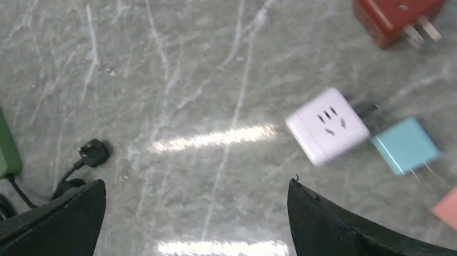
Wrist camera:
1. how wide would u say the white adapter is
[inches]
roughly 2.2 inches
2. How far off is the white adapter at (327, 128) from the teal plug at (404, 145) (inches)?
roughly 2.9 inches
